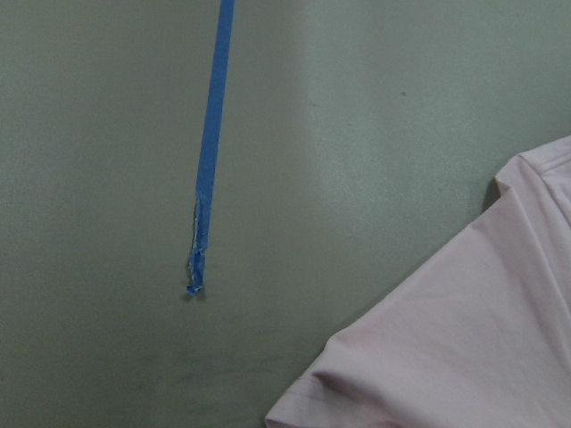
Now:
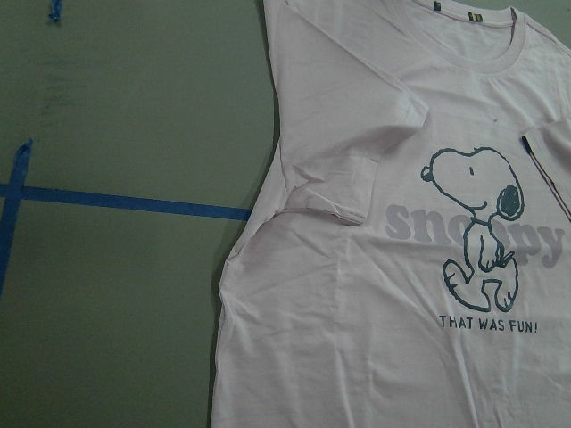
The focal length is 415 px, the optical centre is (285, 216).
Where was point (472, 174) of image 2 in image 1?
out of view
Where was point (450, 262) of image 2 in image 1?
out of view
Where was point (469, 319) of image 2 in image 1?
out of view
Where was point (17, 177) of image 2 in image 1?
out of view
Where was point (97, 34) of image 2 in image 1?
[261, 302]
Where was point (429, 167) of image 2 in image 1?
out of view
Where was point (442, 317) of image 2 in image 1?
out of view
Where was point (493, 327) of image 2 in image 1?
out of view
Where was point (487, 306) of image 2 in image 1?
out of view
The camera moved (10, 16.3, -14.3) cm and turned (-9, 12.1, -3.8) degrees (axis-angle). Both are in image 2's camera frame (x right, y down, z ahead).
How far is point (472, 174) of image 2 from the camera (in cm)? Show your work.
Match in image 1: out of view, so can't triangulate
Depth ~ 42.5 cm
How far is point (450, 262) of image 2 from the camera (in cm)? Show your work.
Match in image 1: out of view, so can't triangulate
Depth ~ 38.8 cm
